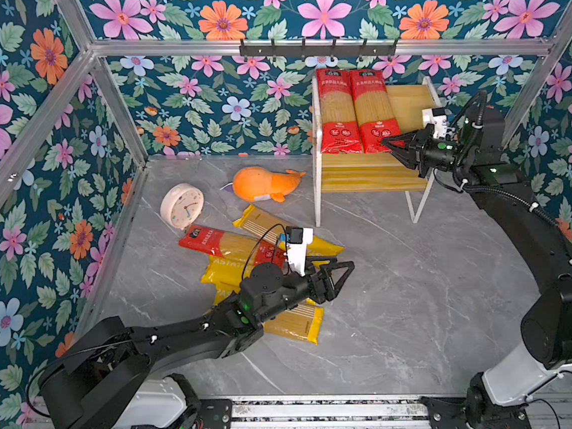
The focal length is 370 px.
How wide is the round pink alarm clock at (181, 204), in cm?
13.9
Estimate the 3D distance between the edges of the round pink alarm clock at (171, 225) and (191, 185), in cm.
12.5
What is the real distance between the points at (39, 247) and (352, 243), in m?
0.758
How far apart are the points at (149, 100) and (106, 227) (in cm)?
39.5
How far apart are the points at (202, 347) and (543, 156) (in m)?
1.002
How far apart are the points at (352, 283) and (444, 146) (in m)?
0.434
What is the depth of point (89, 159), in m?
1.000
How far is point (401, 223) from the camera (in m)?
1.069
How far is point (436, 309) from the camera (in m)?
0.910
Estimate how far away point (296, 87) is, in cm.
106.2
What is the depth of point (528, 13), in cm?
89.6
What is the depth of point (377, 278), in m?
0.966
